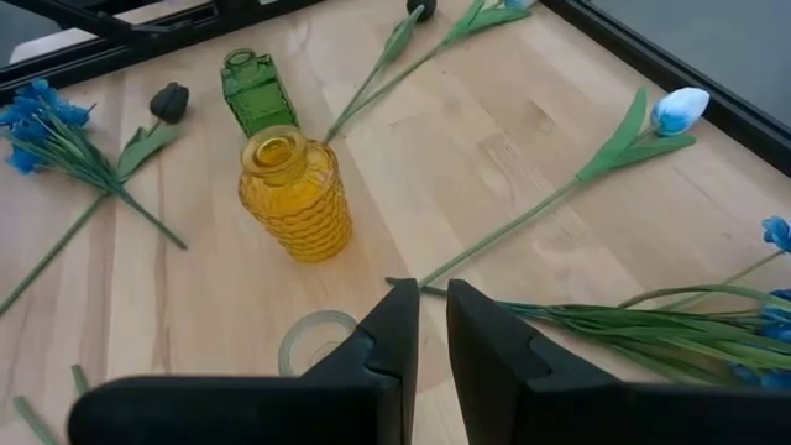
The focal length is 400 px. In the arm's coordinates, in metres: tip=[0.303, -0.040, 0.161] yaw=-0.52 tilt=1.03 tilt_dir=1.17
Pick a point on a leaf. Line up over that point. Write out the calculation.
Leaf: at (600, 165)
Going straight down, the gripper lands at: (468, 423)
Gap right in the image ≈ 0.127 m
Gap up in the image ≈ 0.187 m
Image right, in the arm's axes = (cos(yaw), sin(yaw)) = (cos(-0.52), sin(-0.52)) = (0.868, -0.497)
Image up, in the arm's axes = (-sin(yaw), cos(yaw)) = (0.497, 0.868)
Move = gap right × image right + gap up × image up = 0.127 × (0.868, -0.497) + 0.187 × (0.497, 0.868) = (0.203, 0.099) m
New position = tip + move = (0.303, -0.040) + (0.203, 0.099) = (0.506, 0.059) m
Length of the move = √(0.203² + 0.099²) = 0.226 m
Lined up before moving (within 0.02 m)? 0.226 ≥ 0.02, so no
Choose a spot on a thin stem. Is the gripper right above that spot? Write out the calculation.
Thin stem: at (498, 234)
Going straight down, the gripper lands at: (468, 423)
Gap right in the image ≈ 0.037 m
Gap up in the image ≈ 0.134 m
Image right, in the arm's axes = (cos(yaw), sin(yaw)) = (cos(-0.52), sin(-0.52)) = (0.868, -0.497)
Image up, in the arm's axes = (-sin(yaw), cos(yaw)) = (0.497, 0.868)
Move = gap right × image right + gap up × image up = 0.037 × (0.868, -0.497) + 0.134 × (0.497, 0.868) = (0.099, 0.098) m
New position = tip + move = (0.303, -0.040) + (0.099, 0.098) = (0.402, 0.058) m
Length of the move = √(0.099² + 0.098²) = 0.139 m
Lined up (within 0.02 m)? 0.139 ≥ 0.02, so no
